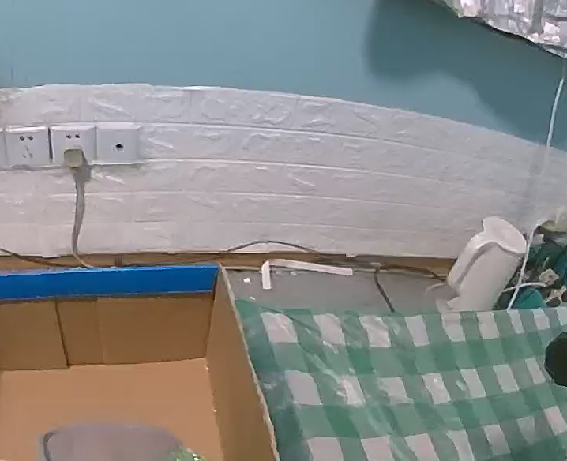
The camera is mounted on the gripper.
Q: Let me check the distance from the surface at (488, 215) to the surface at (84, 111).
A: approximately 38.7 inches
Q: For the surface at (30, 345) and the surface at (105, 106), whose distance to the camera is larger?
A: the surface at (105, 106)
Q: Estimate the depth separation of the surface at (488, 215) relative to the surface at (101, 134).
A: approximately 14.1 inches
Q: The surface at (336, 168) farther than the surface at (334, 443) by?
A: approximately 25.6 inches
